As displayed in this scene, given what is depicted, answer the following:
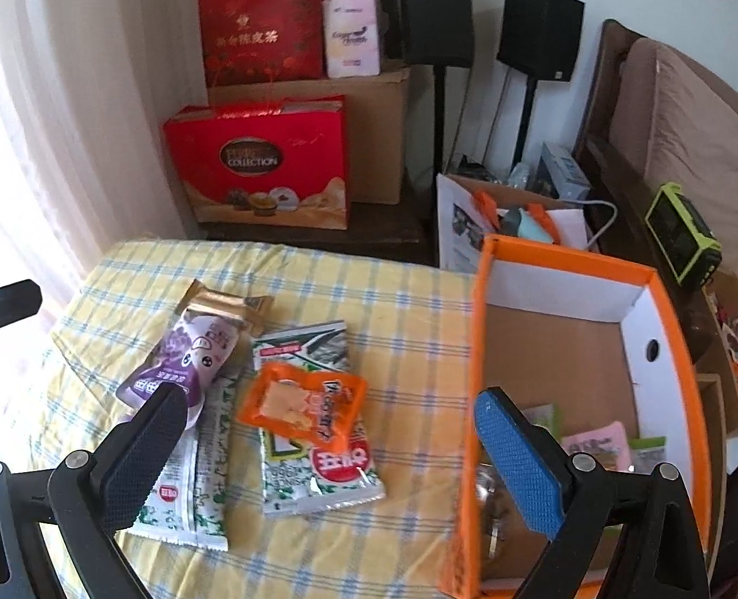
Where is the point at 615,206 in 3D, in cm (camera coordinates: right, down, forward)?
(53.8, -18.9, 60.1)

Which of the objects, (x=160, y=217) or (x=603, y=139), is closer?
(x=160, y=217)

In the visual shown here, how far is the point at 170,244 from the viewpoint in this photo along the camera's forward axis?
356 mm

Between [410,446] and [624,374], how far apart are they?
210 millimetres

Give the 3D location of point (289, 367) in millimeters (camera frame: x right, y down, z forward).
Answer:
(-57, 49, 245)

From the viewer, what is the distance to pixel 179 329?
247 mm

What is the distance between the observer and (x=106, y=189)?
0.361 metres

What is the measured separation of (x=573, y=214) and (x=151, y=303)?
75.8 centimetres

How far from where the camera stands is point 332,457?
207 mm

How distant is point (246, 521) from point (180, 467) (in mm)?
57

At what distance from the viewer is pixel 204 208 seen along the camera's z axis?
0.623 m

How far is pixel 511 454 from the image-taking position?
0.083 m

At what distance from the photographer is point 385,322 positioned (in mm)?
294

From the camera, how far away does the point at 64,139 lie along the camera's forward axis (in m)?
0.259

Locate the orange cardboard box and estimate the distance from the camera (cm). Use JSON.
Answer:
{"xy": [478, 363], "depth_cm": 19.0}

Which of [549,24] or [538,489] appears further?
[549,24]

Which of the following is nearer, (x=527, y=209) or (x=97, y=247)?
(x=97, y=247)

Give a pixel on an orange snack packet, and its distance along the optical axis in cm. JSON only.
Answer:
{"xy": [303, 405], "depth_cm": 22.0}

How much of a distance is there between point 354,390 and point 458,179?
0.552m
